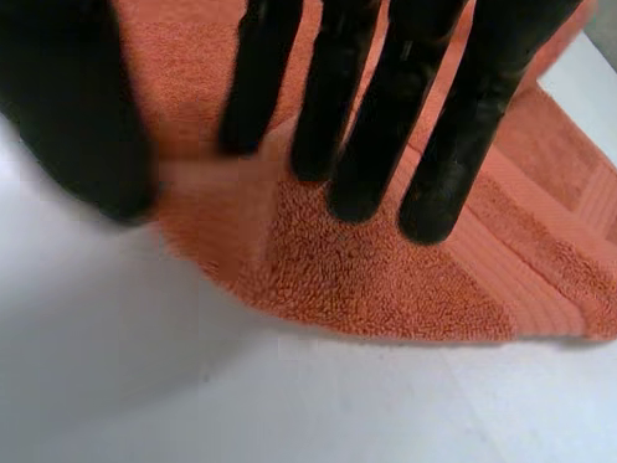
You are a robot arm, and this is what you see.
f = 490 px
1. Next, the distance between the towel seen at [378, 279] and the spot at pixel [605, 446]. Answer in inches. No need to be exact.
6 in
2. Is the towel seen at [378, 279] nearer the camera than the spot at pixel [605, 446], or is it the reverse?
The towel seen at [378, 279]
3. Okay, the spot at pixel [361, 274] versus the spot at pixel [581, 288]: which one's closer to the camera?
The spot at pixel [361, 274]
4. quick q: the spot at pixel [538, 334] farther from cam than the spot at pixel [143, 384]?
Yes
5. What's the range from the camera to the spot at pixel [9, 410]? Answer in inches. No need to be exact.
5 in
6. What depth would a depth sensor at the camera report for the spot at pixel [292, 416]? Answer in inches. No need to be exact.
6 in
